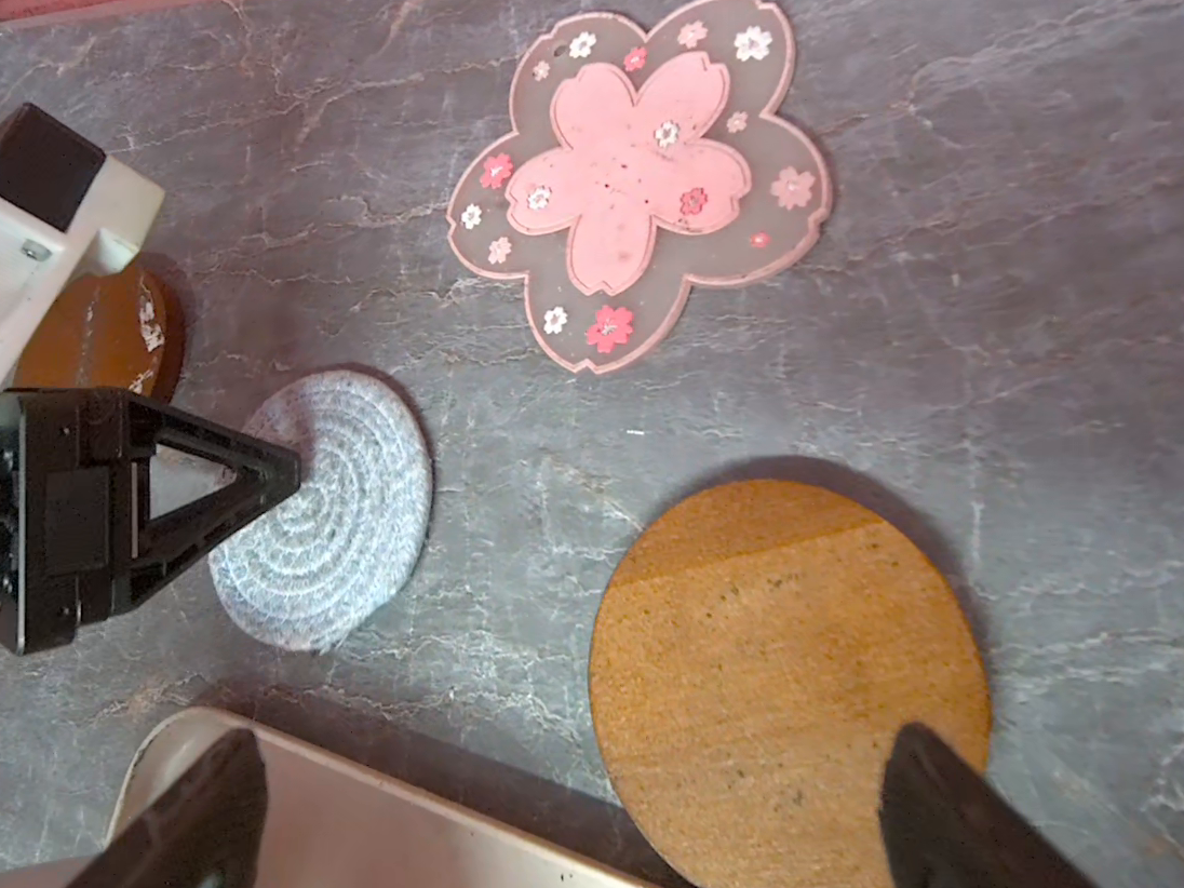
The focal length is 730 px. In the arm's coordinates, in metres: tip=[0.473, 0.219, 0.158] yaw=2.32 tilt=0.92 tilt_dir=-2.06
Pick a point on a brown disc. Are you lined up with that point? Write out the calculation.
Brown disc: pixel (775, 686)
Spot straight below the gripper: (747, 732)
Offset right in the image ≈ 0.009 m
Offset up in the image ≈ 0.012 m
Image right, in the arm's axes = (cos(yaw), sin(yaw)) = (cos(2.32), sin(2.32)) = (-0.681, 0.732)
Image up, in the arm's axes = (-sin(yaw), cos(yaw)) = (-0.732, -0.681)
Move = offset right × image right + offset up × image up = 0.009 × (-0.681, 0.732) + 0.012 × (-0.732, -0.681) = (-0.015, -0.002) m
Target = tip + move = (0.473, 0.219) + (-0.015, -0.002) = (0.458, 0.217) m
Length of the move = √((-0.015)² + (-0.002)²) = 0.015 m
Lined up (within 0.02 m)? 0.015 < 0.02, so yes
